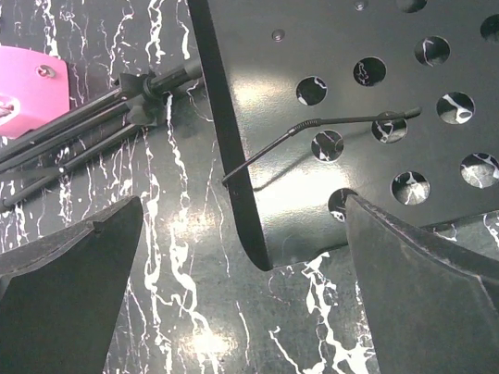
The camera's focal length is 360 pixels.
Operator: Measure the sideways offset of the pink metronome @ x=7, y=91 from the jaws. Report lengths in centimetres. Roughly is fine.
Robot: 28 to the left
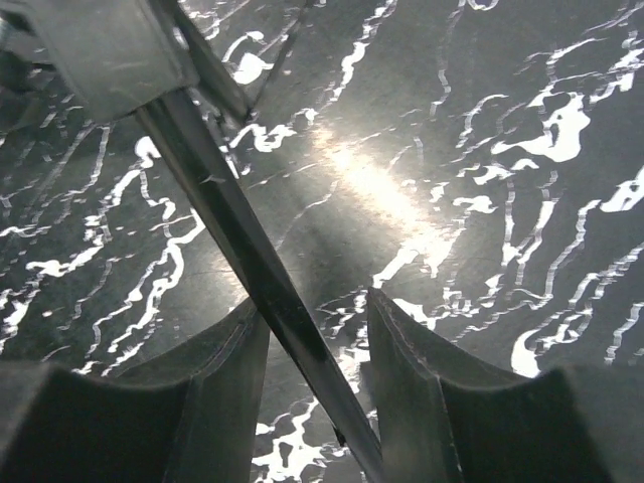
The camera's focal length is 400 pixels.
Operator: Measure the sideways offset of the tripod leg @ x=171, y=118 from the jaws. Report lengths in centimetres. Roughly is fine.
Robot: 3 to the left
